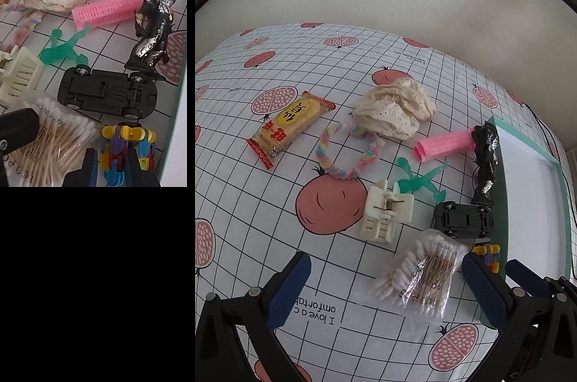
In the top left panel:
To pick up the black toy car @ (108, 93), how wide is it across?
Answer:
3.4 cm
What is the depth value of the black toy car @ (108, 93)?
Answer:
15.6 cm
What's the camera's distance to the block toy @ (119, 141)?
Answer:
12.9 cm
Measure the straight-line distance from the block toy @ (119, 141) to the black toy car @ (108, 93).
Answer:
4.1 cm
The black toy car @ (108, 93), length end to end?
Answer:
7.7 cm
